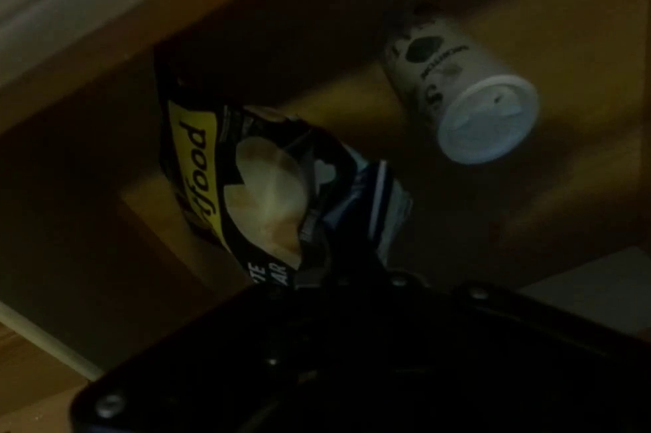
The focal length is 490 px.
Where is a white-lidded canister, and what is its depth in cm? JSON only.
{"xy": [457, 88], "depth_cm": 19.0}
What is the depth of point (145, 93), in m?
0.26
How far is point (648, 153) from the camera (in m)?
0.33
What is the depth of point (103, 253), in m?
0.26
